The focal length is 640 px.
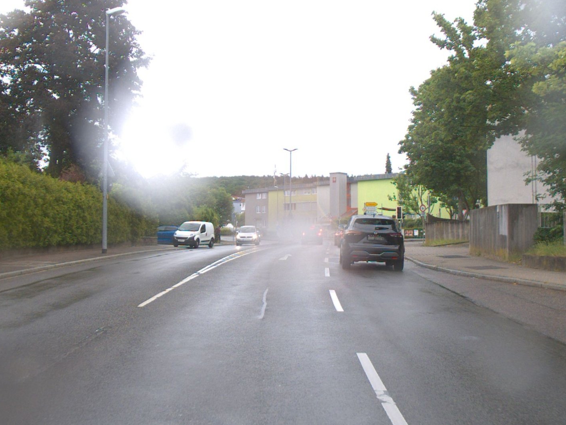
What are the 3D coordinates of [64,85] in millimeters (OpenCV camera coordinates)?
(-10667, -5888, 31138)

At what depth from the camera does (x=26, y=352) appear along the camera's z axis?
284 inches

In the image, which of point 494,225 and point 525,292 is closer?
point 525,292

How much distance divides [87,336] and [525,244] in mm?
16511

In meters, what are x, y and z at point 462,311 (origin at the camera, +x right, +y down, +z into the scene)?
(2.85, 1.51, 10.32)

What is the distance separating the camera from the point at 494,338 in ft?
26.8

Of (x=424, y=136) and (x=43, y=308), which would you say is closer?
(x=43, y=308)

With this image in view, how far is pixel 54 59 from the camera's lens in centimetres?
3082

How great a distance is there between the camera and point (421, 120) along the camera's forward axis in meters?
50.9

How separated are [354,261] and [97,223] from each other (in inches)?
652

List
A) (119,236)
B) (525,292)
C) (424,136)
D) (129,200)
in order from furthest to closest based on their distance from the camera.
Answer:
(424,136)
(129,200)
(119,236)
(525,292)

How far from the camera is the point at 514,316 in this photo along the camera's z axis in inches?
390

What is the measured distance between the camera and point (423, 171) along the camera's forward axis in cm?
4707

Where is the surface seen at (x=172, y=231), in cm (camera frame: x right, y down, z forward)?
(-847, 142, 4940)

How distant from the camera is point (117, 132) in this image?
33.6m

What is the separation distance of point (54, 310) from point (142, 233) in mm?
29748

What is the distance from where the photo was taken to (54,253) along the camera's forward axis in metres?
26.4

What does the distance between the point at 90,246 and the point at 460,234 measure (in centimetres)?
2105

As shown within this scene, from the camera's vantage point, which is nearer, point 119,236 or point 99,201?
point 99,201

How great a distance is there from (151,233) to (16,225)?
67.3 feet

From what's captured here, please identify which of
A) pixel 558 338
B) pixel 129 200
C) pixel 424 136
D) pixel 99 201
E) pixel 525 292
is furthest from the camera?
pixel 424 136

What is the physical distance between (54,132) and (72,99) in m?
2.81

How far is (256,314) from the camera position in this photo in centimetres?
976
